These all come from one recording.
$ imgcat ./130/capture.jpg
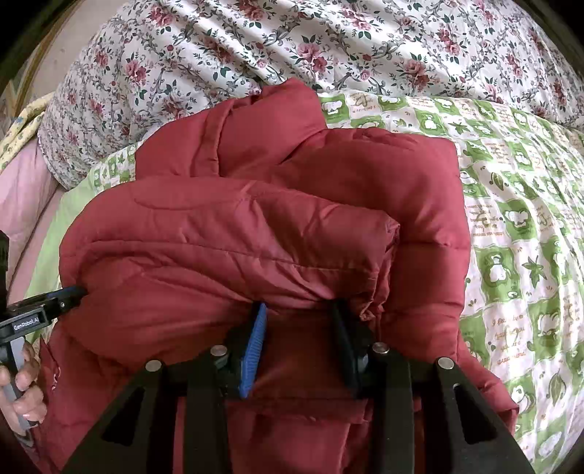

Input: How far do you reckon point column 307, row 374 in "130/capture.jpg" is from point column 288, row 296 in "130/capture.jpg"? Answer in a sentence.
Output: The 3D distance between point column 307, row 374 in "130/capture.jpg" and point column 288, row 296 in "130/capture.jpg" comes to 1.5 inches.
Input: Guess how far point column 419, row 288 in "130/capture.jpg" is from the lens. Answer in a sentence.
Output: Point column 419, row 288 in "130/capture.jpg" has a depth from the camera of 3.5 inches.
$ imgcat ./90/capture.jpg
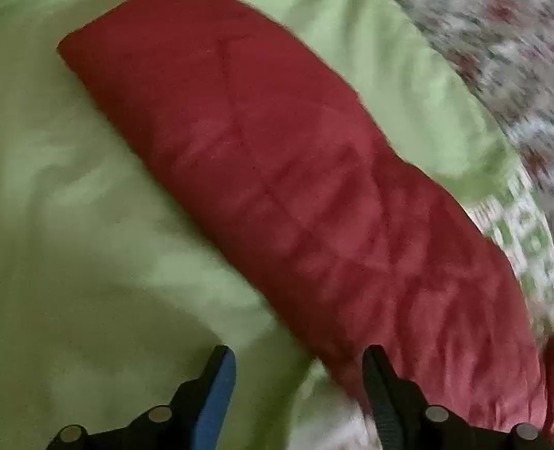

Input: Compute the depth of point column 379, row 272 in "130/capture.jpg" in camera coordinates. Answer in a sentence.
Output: The camera is separated from point column 379, row 272 in "130/capture.jpg" by 3.7 inches.
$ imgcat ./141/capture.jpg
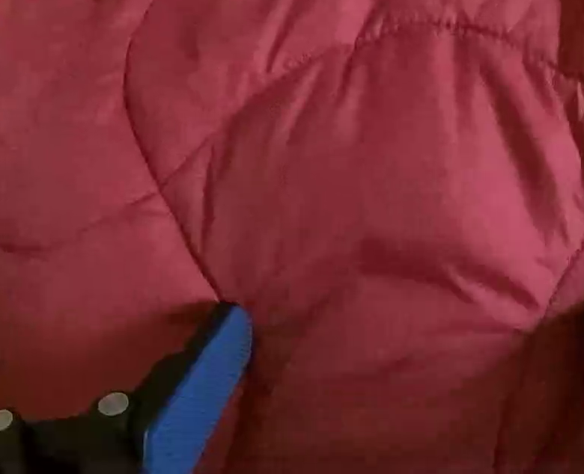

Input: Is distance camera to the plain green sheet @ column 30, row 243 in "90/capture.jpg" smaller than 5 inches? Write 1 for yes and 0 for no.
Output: 1
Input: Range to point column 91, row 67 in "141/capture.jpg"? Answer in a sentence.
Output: In camera coordinates, point column 91, row 67 in "141/capture.jpg" has a depth of 6.0 inches.
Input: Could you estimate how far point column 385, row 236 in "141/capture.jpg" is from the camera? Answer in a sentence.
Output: The z-distance from the camera to point column 385, row 236 in "141/capture.jpg" is 3.7 inches.
